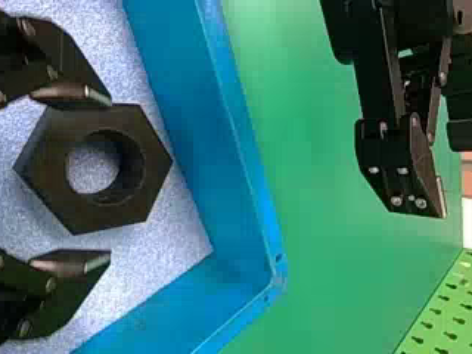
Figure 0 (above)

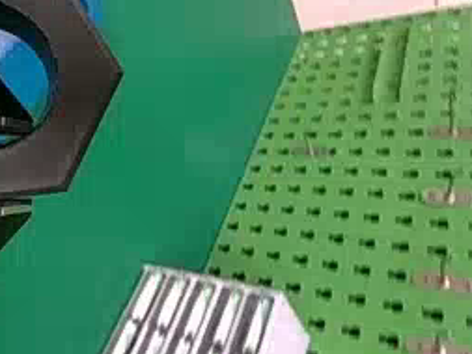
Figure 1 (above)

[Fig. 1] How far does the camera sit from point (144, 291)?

I'd estimate 560 millimetres.

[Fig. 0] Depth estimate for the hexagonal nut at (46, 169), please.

Maybe 193 millimetres.

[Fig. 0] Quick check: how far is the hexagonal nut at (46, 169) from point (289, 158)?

They're about 280 millimetres apart.

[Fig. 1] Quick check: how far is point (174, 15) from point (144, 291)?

432 millimetres

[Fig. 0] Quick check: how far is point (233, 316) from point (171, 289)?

Estimated: 73 millimetres.

